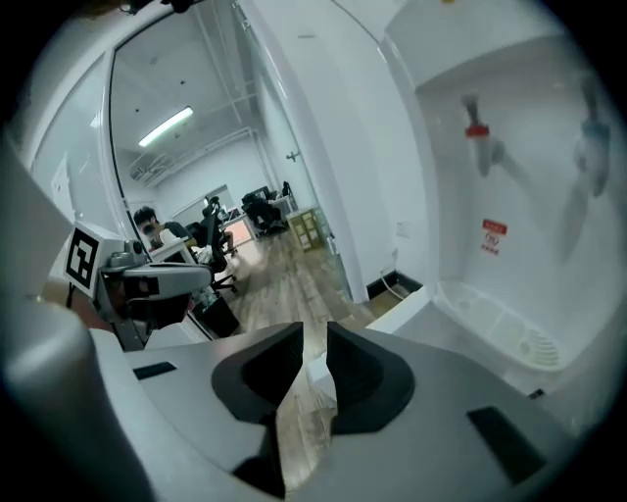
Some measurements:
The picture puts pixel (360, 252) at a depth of 27.9 inches.
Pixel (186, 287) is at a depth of 5.2 inches.
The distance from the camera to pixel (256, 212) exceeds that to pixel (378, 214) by 95.0 inches.
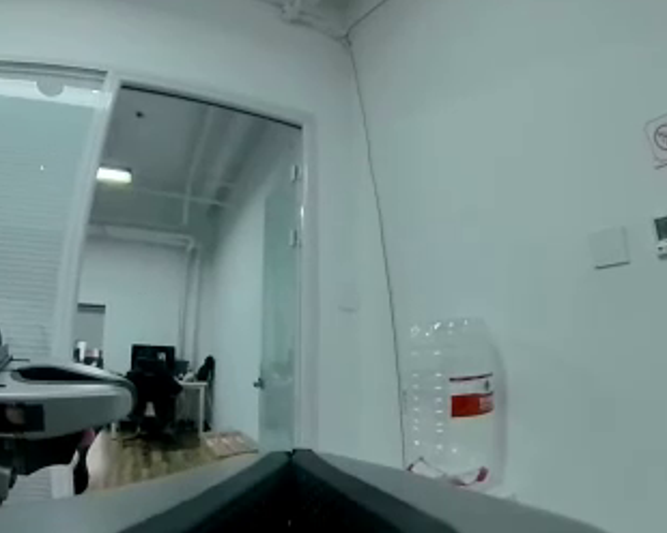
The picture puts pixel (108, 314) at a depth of 153.4 inches.
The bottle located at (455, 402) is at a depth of 29.1 inches.
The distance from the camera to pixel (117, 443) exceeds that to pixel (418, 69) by 65.4 inches.
